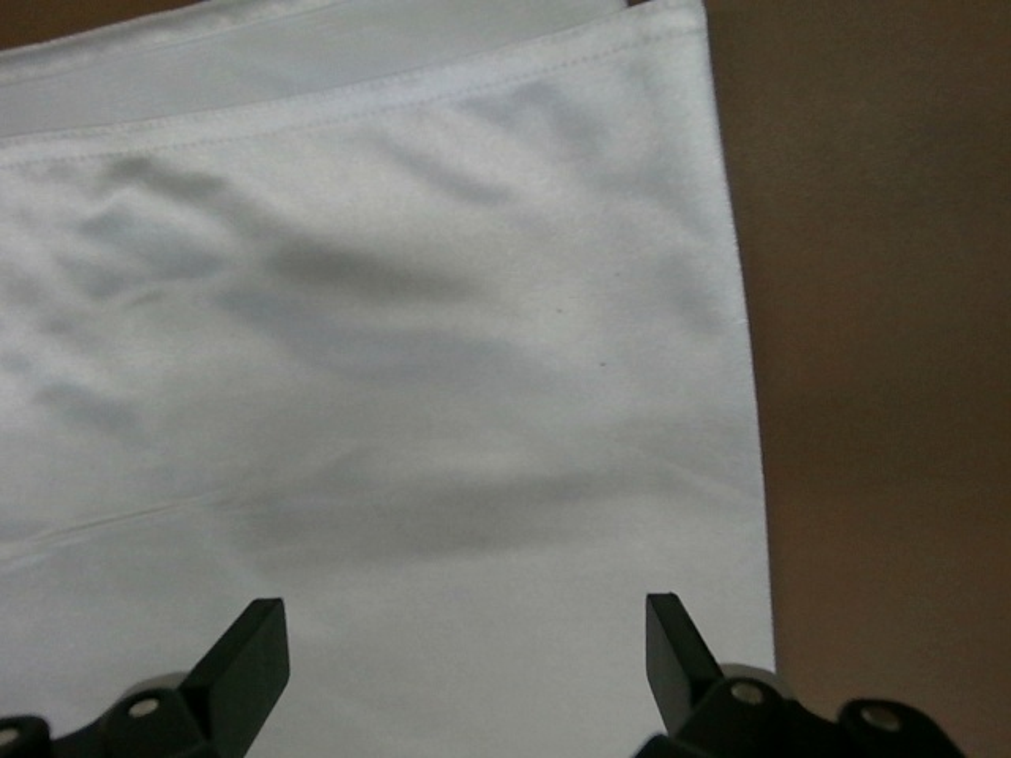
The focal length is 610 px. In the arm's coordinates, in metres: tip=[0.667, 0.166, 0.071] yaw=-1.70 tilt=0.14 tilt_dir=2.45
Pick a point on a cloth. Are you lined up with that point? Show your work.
Cloth: pixel (381, 354)
Spot straight below the gripper: (492, 494)
Error right in the picture ≈ -0.039 m
Error up in the picture ≈ 0.054 m
Picture right, in the arm's axes = (cos(yaw), sin(yaw)) = (cos(-1.70), sin(-1.70)) = (-0.129, -0.992)
Picture up, in the arm's axes = (-sin(yaw), cos(yaw)) = (0.992, -0.129)
Move = error right · picture right + error up · picture up = -0.039 · (-0.129, -0.992) + 0.054 · (0.992, -0.129) = (0.059, 0.032) m
Target = tip + move = (0.667, 0.166) + (0.059, 0.032) = (0.726, 0.198) m
Length of the move = √(0.059² + 0.032²) = 0.067 m
Lined up (within 0.02 m)? 0.067 ≥ 0.02, so no
